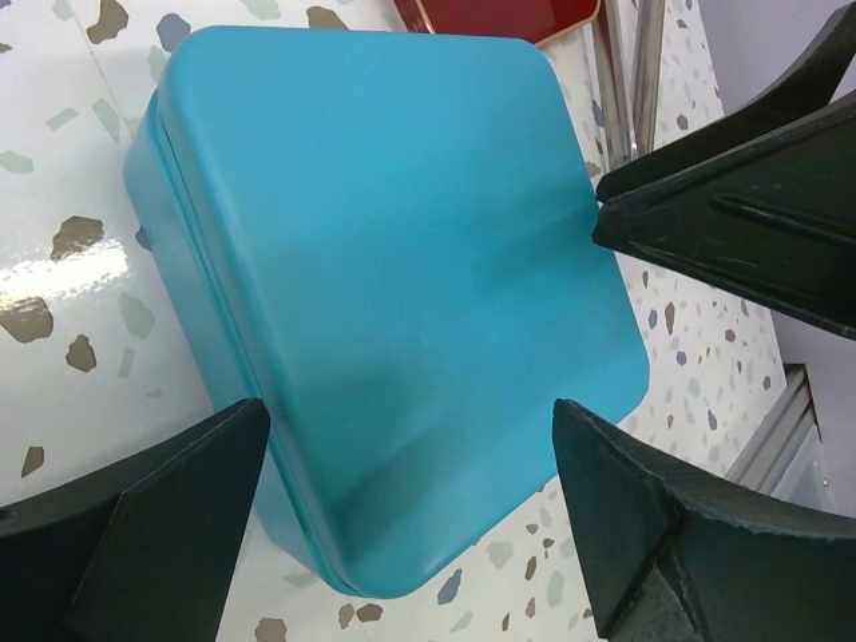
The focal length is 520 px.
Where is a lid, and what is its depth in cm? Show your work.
Location: (388, 183)
Edge pixels: (332, 31), (505, 514)
Apparent span = sqrt((505 - 332)**2 + (514 - 31)**2) = 513 px
Actual span ~ 17.8 cm
Distance = focal length * actual span / apparent span = 520 * 17.8 / 513 = 18.0 cm
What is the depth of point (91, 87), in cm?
18.3
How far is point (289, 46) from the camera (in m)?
0.155
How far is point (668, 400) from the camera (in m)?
0.407
